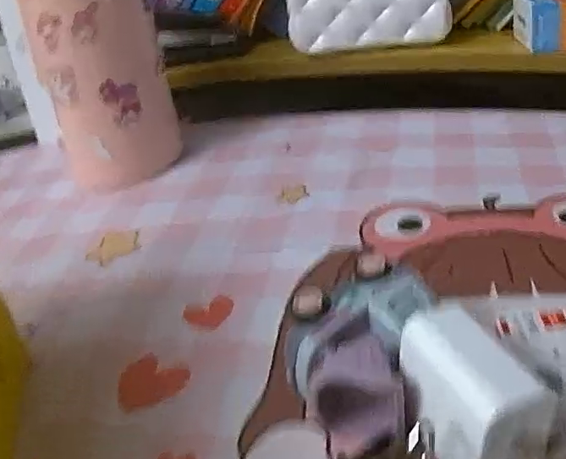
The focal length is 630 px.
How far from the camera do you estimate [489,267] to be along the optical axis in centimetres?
29.3

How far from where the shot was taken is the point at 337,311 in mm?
221

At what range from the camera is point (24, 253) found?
1.308ft

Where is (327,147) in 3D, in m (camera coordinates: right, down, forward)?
(0.030, -0.057, 0.440)

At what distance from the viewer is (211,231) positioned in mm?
367

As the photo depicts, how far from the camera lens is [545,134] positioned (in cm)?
40.9

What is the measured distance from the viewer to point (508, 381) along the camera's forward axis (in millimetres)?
172

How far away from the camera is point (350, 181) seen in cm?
39.1

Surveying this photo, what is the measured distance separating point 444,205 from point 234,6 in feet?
1.027

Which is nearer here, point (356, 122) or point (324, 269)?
point (324, 269)

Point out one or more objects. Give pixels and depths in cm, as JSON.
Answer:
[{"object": "pink checked desk mat", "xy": [561, 167], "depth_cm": 36.8}, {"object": "purple-grey pouch", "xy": [345, 353], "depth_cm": 20.9}, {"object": "white charger plug", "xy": [476, 396], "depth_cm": 17.0}, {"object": "pink cup", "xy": [100, 66], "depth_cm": 40.4}]

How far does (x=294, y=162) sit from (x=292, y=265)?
123 mm

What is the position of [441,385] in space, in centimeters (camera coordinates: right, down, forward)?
(4.7, 4.7, 18.2)

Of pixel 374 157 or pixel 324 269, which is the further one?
pixel 374 157

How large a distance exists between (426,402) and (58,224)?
12.33 inches

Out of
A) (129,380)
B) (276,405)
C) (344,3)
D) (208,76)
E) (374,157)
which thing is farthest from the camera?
(208,76)

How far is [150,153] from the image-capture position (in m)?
0.444

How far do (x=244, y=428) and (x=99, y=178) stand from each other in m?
0.266
